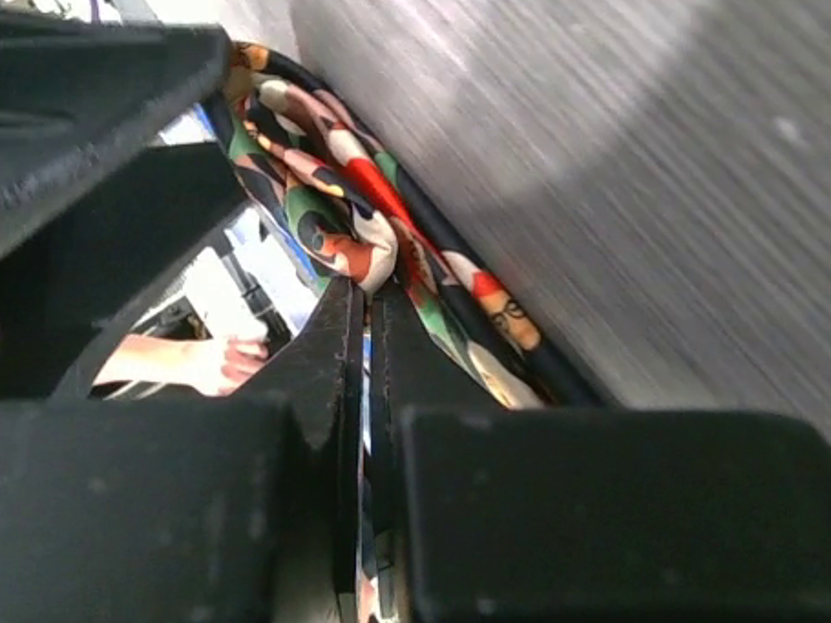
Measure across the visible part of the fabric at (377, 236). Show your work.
Real size ≈ 2.3 cm
Edge pixels: (336, 273), (425, 195)
Apparent size = √((425 - 336)² + (273 - 195)²) = 118 px
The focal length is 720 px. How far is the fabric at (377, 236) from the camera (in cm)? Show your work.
Depth = focal length × real size / apparent size = 720 × 2.3 / 118 = 14.0 cm
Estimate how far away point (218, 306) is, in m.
1.02
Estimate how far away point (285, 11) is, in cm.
15.4
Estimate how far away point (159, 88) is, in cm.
14.8
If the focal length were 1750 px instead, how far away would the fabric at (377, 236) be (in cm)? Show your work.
Depth = focal length × real size / apparent size = 1750 × 2.3 / 118 = 34.1 cm
